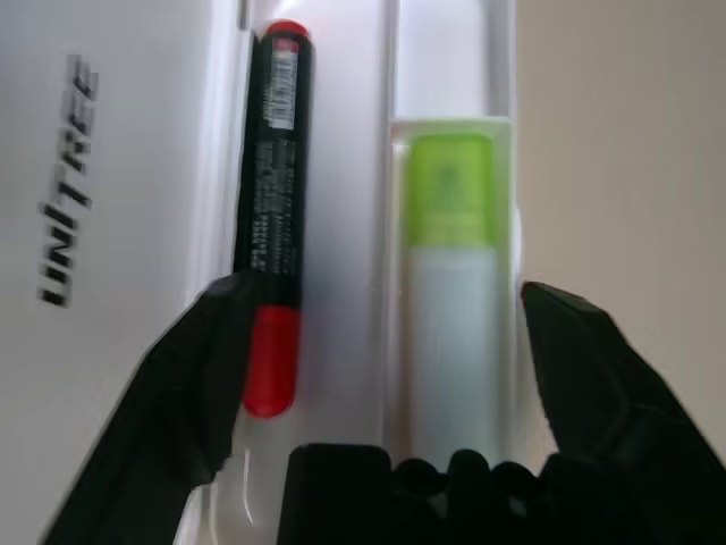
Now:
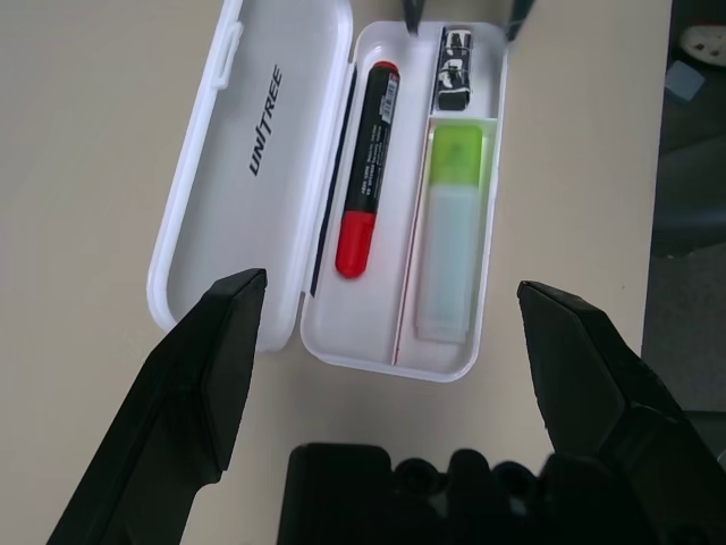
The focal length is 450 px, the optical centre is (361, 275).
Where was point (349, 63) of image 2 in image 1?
[242, 29]
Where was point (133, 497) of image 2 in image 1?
on the gripper
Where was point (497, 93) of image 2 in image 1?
[501, 68]
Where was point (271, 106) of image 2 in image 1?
[79, 146]
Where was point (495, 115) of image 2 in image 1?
[503, 109]
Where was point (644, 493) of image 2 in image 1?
on the gripper
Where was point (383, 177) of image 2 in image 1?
[328, 232]
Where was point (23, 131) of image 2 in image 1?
out of view
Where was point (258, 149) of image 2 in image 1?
[57, 250]
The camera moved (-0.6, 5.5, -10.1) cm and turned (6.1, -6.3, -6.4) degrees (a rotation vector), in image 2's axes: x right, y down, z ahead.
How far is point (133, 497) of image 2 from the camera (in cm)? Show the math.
Same point in image 1: it moves with the camera, so can't triangulate
Depth by eye ≈ 6.4 cm
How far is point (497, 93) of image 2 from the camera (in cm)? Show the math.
Same point in image 1: (501, 68)
Lens distortion: small
Without the rotation = (501, 68) rotated by (-6.1, 6.3, 6.4) degrees = (570, 135)
Shift in x = 570 - 497 = 73 px
Pixels from centre = 570 - 361 = 209 px
Depth = (focal length * move right - pixels from centre * move ahead) / shift = (450 * (-0.6) - 209 * (-10.1)) / 73 = (-270 - (-2110.9)) / 73 = 1840.9 / 73 = 25.2 cm
